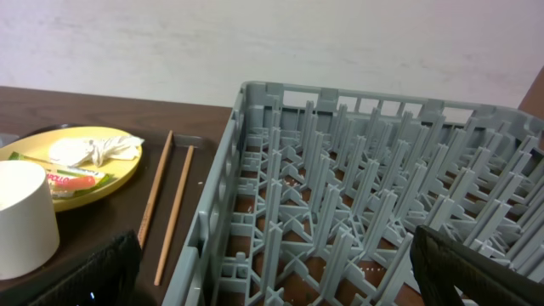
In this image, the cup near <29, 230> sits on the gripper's left.
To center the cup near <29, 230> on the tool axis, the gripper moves 20.2 centimetres left and 8.4 centimetres down.
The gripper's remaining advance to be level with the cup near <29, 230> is 10.7 centimetres.
